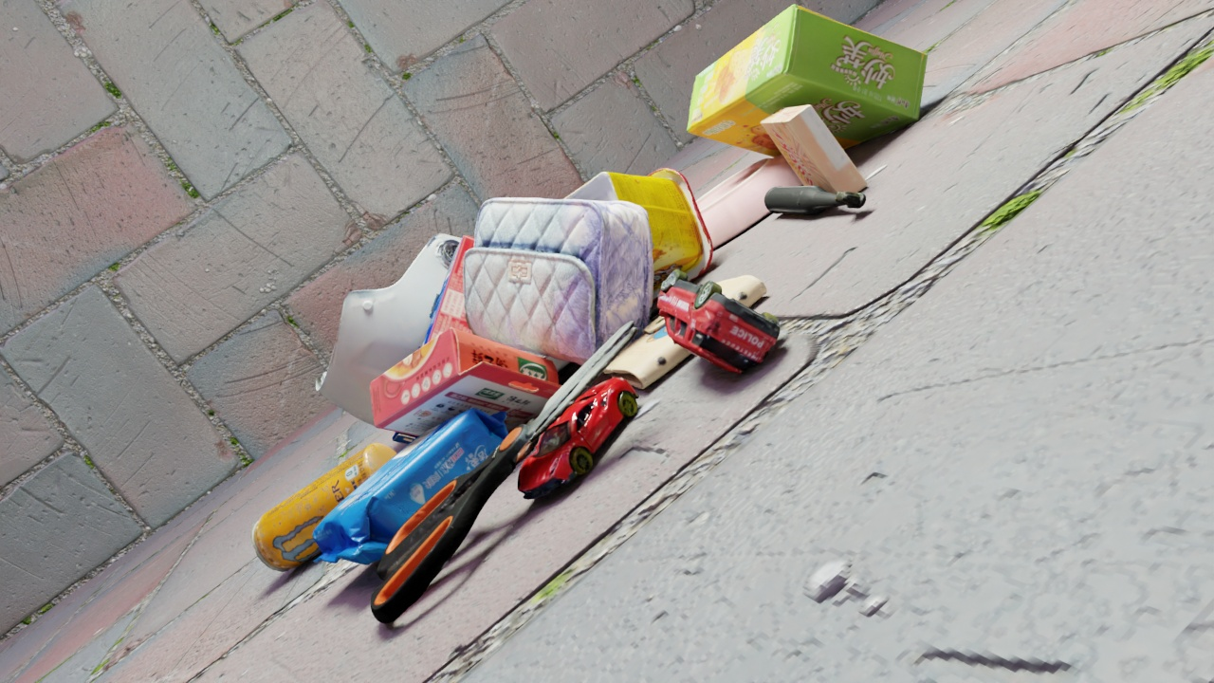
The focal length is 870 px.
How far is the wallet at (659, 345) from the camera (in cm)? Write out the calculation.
Edge pixels: (623, 377), (750, 275)
Real span across the view ≈ 12.0 cm
Apparent span = sqrt((750 - 623)^2 + (377 - 275)^2) = 163 px
Depth = focal length * real span / apparent span = 870 * 12.0 / 163 = 64.0 cm
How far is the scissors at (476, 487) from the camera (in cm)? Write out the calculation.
Edge pixels: (633, 322), (383, 624)
Real span across the view ≈ 23.0 cm
Apparent span = sqrt((633 - 383)^2 + (624 - 322)^2) = 392 px
Depth = focal length * real span / apparent span = 870 * 23.0 / 392 = 51.0 cm
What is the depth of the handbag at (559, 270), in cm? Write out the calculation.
Edge pixels: (464, 280), (654, 280)
Real span across the view ≈ 16.1 cm
Apparent span = 654 - 464 = 190 px
Depth = focal length * real span / apparent span = 870 * 16.1 / 190 = 73.7 cm
